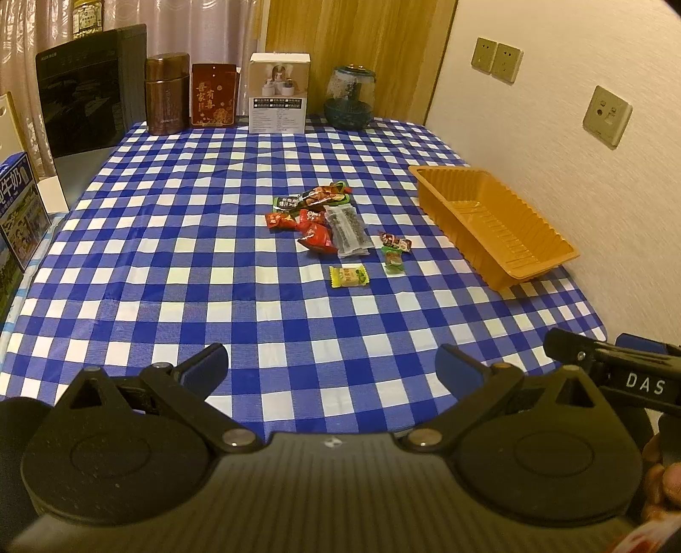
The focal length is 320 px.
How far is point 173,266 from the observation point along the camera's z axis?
0.361 meters

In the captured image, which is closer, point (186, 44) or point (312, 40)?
point (312, 40)

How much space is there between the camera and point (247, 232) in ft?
1.412

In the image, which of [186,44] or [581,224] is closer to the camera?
[581,224]

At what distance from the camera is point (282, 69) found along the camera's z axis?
0.583 meters

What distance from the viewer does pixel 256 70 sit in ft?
1.897

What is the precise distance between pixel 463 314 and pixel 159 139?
2.323 ft

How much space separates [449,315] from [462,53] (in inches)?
29.17

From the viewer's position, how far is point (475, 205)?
58.1 cm

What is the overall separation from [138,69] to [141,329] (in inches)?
36.34

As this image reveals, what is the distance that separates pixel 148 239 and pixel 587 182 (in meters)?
0.713

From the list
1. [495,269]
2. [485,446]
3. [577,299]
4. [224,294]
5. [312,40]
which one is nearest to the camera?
[485,446]

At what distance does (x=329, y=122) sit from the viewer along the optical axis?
754 millimetres

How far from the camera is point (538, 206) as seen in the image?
1.757 feet

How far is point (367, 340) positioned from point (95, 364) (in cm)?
29.0

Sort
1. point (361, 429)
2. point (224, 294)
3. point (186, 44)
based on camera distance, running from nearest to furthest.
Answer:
point (361, 429) < point (224, 294) < point (186, 44)

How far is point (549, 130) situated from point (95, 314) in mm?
791

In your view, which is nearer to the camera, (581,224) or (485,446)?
(485,446)

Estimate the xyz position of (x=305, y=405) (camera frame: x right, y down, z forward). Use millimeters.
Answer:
(-24, 123, 269)

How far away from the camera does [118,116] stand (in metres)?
0.713

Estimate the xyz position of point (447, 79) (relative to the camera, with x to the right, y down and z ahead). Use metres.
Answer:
(0.335, -0.543, 0.753)

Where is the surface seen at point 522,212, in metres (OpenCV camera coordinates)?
(0.350, -0.104, 0.502)

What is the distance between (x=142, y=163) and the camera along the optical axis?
53.1 centimetres
